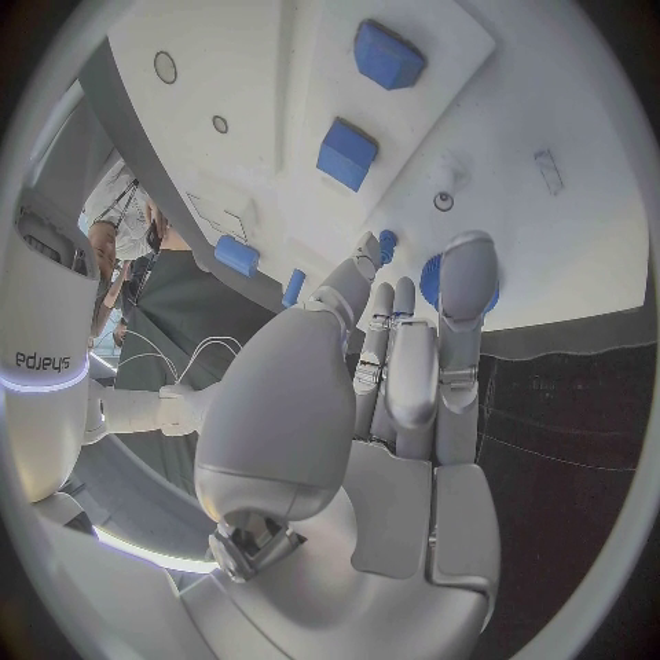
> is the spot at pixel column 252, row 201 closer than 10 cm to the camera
no
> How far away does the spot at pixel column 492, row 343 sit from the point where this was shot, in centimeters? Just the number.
17.0
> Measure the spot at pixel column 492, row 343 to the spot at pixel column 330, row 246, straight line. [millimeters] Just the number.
202
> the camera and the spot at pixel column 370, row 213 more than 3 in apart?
yes
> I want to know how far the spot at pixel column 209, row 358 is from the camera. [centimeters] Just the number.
105.5
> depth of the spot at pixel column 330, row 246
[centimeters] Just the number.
15.9
